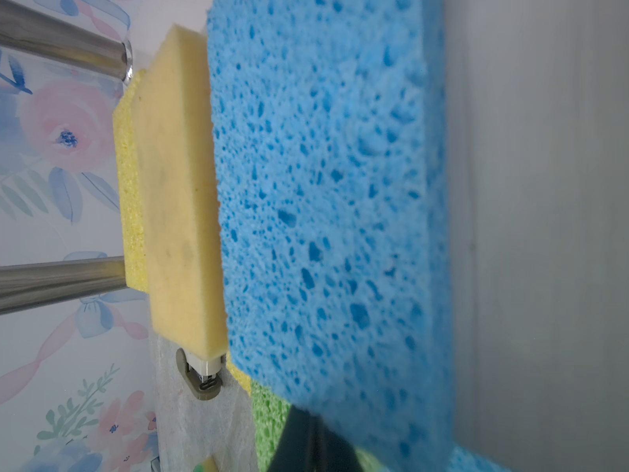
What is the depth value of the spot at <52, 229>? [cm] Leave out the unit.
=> 43.7
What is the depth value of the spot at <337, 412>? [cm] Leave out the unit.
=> 6.1
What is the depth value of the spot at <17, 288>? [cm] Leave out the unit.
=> 17.1
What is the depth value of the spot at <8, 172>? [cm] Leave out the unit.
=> 40.4
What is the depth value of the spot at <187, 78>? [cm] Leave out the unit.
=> 9.7
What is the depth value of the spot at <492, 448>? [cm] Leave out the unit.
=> 5.3
